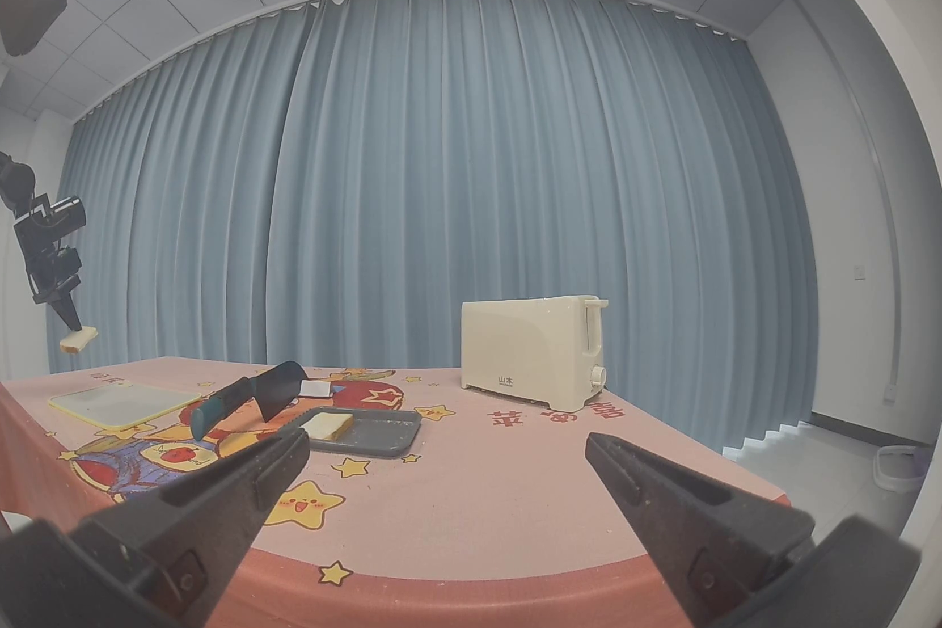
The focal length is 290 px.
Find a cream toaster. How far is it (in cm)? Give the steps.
Pixel: (531, 350)
Edges: (534, 299), (534, 400)
Size in pixels = 400 - 299 = 101 px
Actual size ≈ 14.8 cm
Depth = focal length · actual size / size in pixels = 290 · 14.8 / 101 = 42.5 cm
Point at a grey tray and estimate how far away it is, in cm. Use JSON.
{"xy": [376, 434], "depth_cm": 31.9}
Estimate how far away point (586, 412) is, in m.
0.363
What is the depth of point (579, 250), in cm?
120.9
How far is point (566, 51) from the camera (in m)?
1.274
